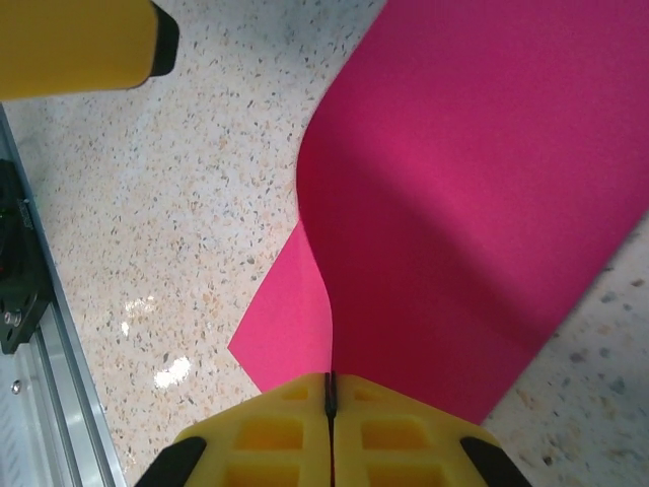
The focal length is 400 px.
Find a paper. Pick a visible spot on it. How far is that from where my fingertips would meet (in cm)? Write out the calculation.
Where the fingertips would meet: at (331, 395), depth ~ 9.3 cm
Paper: at (474, 159), depth ~ 12.2 cm
Ahead = object depth - fingertip depth = 12.2 - 9.3 = 2.9 cm
Right of the fingertips ~ 4.4 cm
Down from the fingertips ~ -6.2 cm
Distance = sqrt(ahead**2 + right**2 + down**2) = sqrt(2.9**2 + 4.4**2 + (-6.2)**2) = 8.1 cm
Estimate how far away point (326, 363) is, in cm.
14.3
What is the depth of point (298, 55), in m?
0.178
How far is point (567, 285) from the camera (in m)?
0.103
